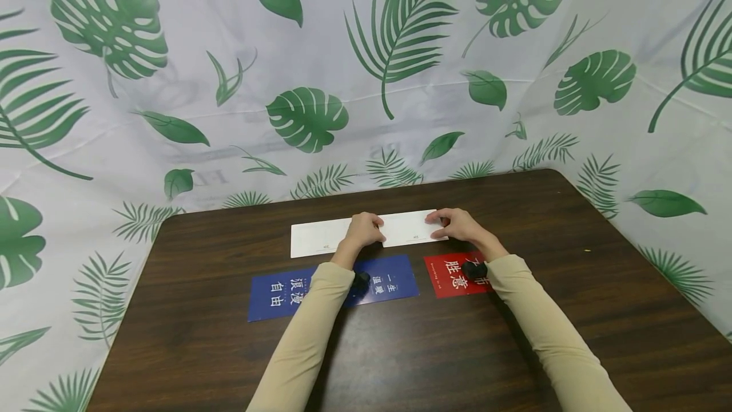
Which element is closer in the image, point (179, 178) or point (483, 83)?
point (483, 83)

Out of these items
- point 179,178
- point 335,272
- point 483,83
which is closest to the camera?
point 335,272

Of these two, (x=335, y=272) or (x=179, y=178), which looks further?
(x=179, y=178)

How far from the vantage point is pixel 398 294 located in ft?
1.683

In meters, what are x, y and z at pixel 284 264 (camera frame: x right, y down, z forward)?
(-0.162, 0.132, 0.567)

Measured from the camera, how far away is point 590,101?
1.969 ft

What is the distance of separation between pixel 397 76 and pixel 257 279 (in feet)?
1.656

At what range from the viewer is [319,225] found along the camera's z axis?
61.8 centimetres

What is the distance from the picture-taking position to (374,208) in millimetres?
664

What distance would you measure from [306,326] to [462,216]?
362 mm

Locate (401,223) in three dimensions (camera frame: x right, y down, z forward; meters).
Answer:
(0.089, 0.041, 0.621)

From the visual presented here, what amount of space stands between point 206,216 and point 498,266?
2.094 feet

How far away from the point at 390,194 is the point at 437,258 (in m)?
0.225

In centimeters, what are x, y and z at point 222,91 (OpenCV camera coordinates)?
(-23.4, -21.3, 45.6)

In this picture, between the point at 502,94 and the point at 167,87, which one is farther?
the point at 502,94

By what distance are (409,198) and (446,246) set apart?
0.169m

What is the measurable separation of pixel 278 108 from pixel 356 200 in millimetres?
301

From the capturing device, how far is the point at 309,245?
588 millimetres

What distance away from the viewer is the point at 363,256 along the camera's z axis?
57.0 cm

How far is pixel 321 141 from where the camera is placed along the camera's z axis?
0.557 m

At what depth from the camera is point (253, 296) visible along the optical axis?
0.518 m

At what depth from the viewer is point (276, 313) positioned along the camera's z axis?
0.493 m

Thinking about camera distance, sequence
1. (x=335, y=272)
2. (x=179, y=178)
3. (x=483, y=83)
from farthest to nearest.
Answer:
(x=179, y=178)
(x=483, y=83)
(x=335, y=272)
